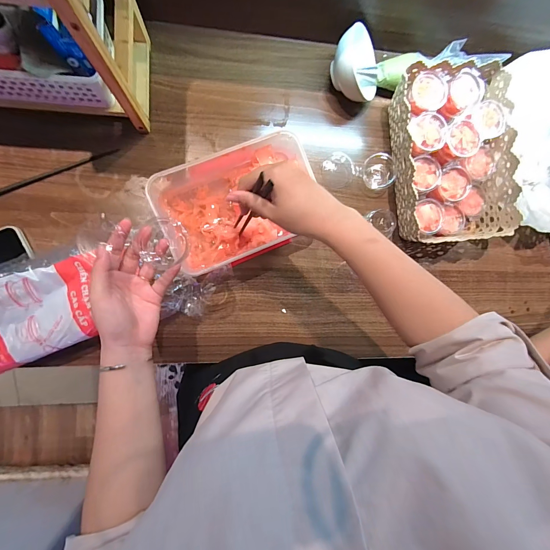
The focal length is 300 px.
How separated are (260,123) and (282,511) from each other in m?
0.573

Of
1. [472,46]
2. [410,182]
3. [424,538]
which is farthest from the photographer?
[472,46]

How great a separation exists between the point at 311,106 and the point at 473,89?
27.2cm

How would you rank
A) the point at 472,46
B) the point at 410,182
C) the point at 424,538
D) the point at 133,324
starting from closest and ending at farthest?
the point at 424,538, the point at 133,324, the point at 410,182, the point at 472,46

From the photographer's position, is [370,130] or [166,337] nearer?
[166,337]

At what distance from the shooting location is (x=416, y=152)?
1.675 ft

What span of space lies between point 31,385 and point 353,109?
5.425ft

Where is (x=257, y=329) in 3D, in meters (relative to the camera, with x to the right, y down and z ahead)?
(-0.032, 0.102, 0.544)

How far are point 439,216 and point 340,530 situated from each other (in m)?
0.518

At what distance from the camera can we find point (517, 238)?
0.599 m

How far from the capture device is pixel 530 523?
14.5cm

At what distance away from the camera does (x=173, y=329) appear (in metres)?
0.529

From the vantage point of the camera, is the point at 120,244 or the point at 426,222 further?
the point at 426,222

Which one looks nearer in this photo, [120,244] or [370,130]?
[120,244]

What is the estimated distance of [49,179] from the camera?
51.4cm

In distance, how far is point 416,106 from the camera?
0.506 metres

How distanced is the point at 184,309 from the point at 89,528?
29.7 centimetres

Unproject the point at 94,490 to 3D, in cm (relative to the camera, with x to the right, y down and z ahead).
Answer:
(-19.5, 23.5, 31.4)

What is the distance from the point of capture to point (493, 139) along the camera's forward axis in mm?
541

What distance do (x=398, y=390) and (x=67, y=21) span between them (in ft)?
1.496

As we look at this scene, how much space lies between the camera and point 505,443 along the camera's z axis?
0.592 feet

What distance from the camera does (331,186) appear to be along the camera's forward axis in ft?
1.843

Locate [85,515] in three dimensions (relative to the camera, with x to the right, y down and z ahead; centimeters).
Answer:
(-20.1, 25.7, 30.7)
